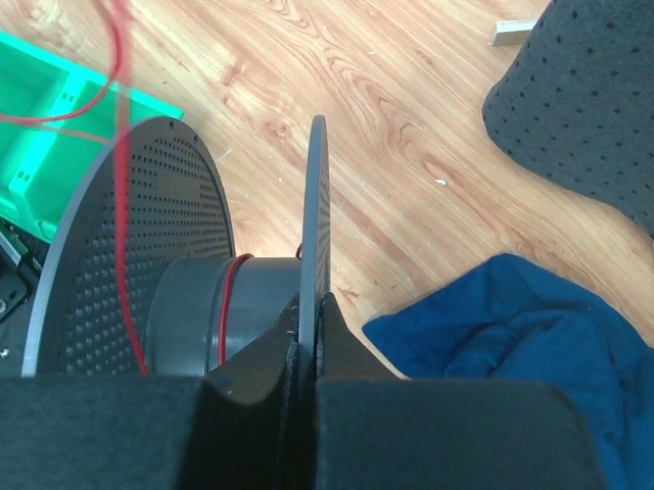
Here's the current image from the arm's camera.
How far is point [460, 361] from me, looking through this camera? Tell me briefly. It's 39.2 centimetres away.
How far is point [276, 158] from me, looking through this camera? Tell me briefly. It's 48.2 centimetres away.
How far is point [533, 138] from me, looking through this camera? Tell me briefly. It's 36.0 centimetres away.
